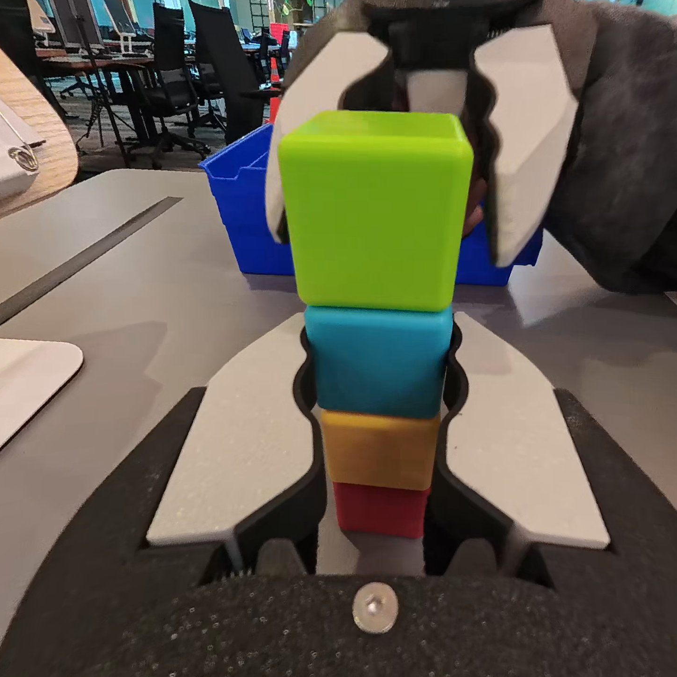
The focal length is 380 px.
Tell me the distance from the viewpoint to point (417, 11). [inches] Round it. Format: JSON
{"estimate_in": 5}
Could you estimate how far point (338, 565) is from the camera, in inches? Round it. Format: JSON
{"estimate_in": 7}
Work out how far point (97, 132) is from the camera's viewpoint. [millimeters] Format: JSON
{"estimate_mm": 4273}
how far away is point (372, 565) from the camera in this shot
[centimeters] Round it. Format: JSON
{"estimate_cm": 17}
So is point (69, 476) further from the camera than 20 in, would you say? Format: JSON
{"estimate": false}
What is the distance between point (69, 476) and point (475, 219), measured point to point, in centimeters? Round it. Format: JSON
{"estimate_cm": 26}
